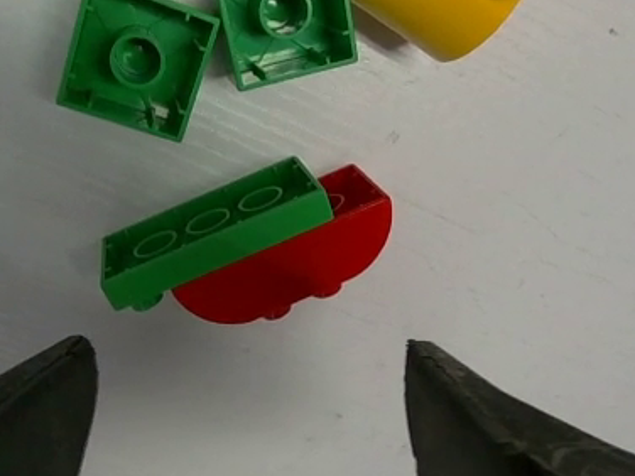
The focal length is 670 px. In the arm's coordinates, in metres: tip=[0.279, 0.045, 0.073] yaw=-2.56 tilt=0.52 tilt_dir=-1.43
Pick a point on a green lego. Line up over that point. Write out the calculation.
Green lego: pixel (139, 46)
Spot straight below the gripper: (222, 292)
Offset right in the image ≈ -0.016 m
Offset up in the image ≈ 0.062 m
Image right, in the arm's axes = (cos(yaw), sin(yaw)) = (cos(-2.56), sin(-2.56)) = (-0.836, -0.549)
Image up, in the arm's axes = (-sin(yaw), cos(yaw)) = (0.549, -0.836)
Move = offset right · image right + offset up · image up = -0.016 · (-0.836, -0.549) + 0.062 · (0.549, -0.836) = (0.047, -0.043) m
Target = tip + move = (0.279, 0.045) + (0.047, -0.043) = (0.326, 0.002) m
Distance to move = √(0.047² + (-0.043)²) = 0.064 m
Lined up already (within 0.02 m)? 0.064 ≥ 0.02, so no
